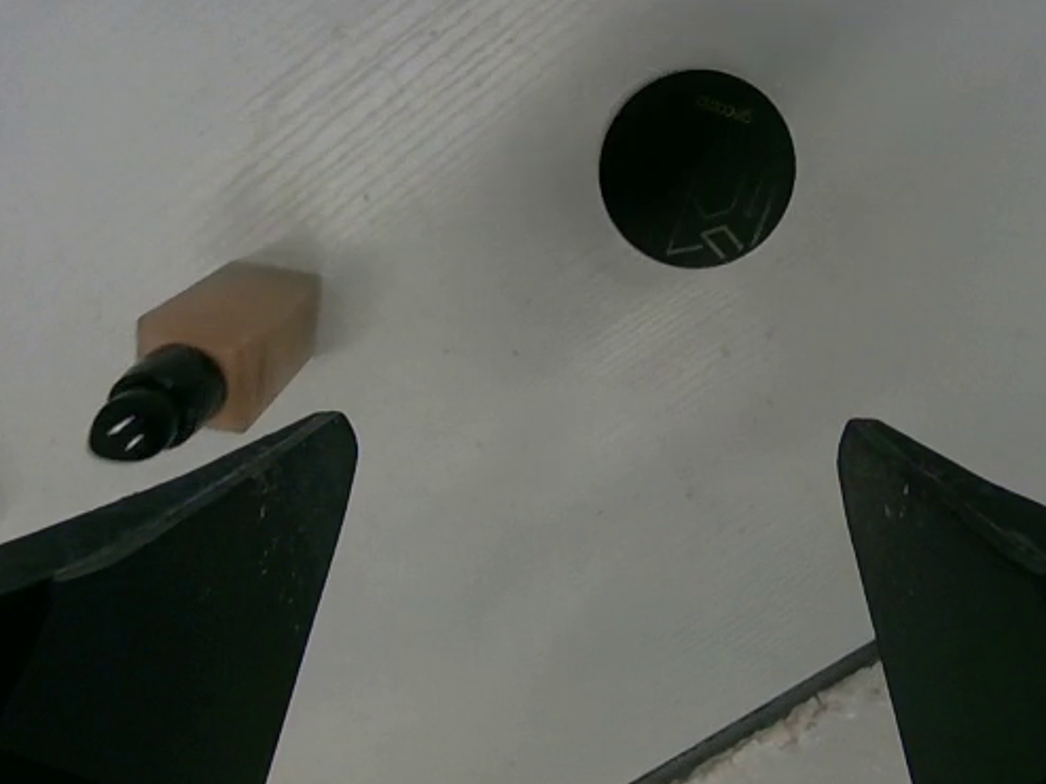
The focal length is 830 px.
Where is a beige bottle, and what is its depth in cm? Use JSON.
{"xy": [227, 344], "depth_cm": 22.4}
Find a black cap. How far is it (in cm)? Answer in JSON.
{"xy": [172, 393], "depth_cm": 20.4}
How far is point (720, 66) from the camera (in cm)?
27.0
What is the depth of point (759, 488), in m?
0.323
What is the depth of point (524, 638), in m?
0.340
